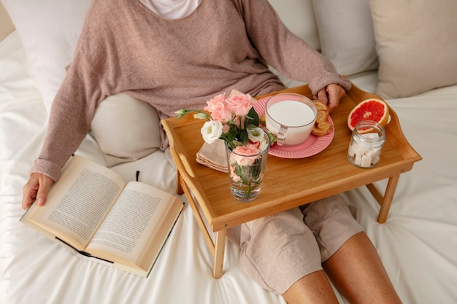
Prompt: Could you estimate how far the white pillow near (125, 129) is from the camera? Roughly is fine.
Response: It's about 1.5 meters away.

Prompt: What is the depth value of the open book near (106, 216)? Roughly is fine.
Response: Roughly 1.4 meters from the viewpoint.

Prompt: Need depth of point (447, 86) from the camera. Roughly is fine.
Response: I'd estimate 1.7 meters.

Prompt: What's the range from the camera to the wooden serving tray near (285, 173)? Roughly is fine.
Response: The depth is 1.3 meters.

Prompt: What's the z-distance of the pink ceramic plate near (301, 148) from the camera? Roughly is fine.
Response: 1.3 meters.

Prompt: Please report the distance between the lens and point (33, 213). Roughly is fine.
Response: Its depth is about 1.3 meters.

